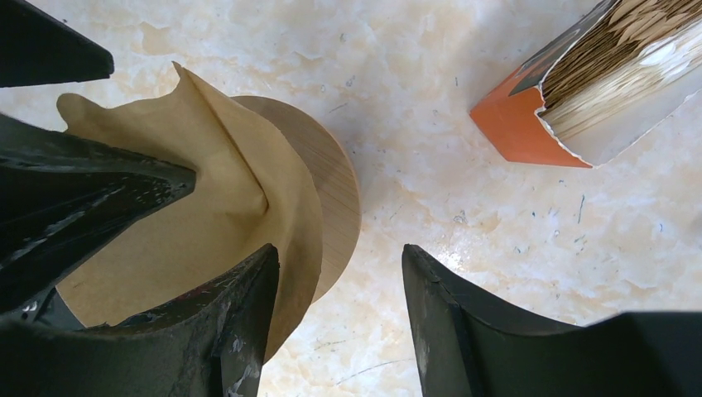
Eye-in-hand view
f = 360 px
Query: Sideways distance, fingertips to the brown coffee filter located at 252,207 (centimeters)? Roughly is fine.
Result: left 4
